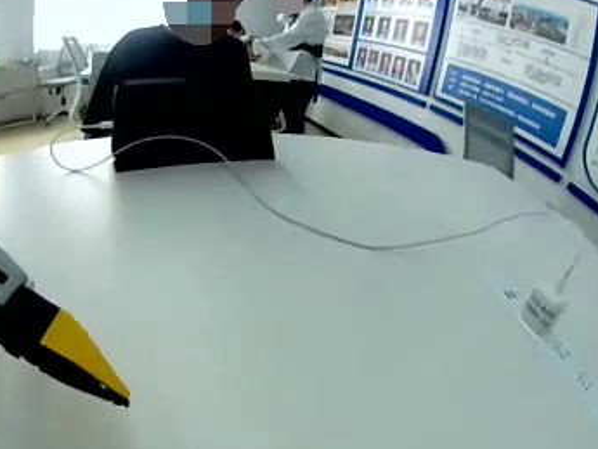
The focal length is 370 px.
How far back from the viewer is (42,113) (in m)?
3.337

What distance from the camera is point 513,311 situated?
0.323 metres

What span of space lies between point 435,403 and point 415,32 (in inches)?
121.20

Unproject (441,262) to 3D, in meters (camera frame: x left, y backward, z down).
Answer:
(-0.152, -0.369, 0.034)

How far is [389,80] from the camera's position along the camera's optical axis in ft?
9.786

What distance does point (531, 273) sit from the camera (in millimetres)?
414

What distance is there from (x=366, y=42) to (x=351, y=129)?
35.69 inches

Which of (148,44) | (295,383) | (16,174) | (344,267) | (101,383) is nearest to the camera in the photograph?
(101,383)

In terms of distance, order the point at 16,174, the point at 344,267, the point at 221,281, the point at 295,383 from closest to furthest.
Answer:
the point at 295,383 → the point at 221,281 → the point at 344,267 → the point at 16,174

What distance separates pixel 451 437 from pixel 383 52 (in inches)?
131.49

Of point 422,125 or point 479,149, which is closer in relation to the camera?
point 479,149

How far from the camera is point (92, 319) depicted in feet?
0.678

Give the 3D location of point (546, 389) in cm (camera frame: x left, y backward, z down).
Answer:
(-21.7, -23.4, 12.1)

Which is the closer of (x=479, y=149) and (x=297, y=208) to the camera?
(x=297, y=208)

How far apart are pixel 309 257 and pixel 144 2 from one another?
4.220 meters

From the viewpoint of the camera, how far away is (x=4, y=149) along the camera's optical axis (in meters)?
2.566

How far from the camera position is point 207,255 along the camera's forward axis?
295mm

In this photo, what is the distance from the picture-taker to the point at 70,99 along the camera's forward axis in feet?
11.203

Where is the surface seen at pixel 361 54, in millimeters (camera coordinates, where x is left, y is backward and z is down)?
(-638, -3259, -1672)

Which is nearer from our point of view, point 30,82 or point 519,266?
point 519,266

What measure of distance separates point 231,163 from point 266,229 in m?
0.184

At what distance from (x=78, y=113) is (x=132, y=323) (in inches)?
84.96

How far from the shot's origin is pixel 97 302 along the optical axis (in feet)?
0.724
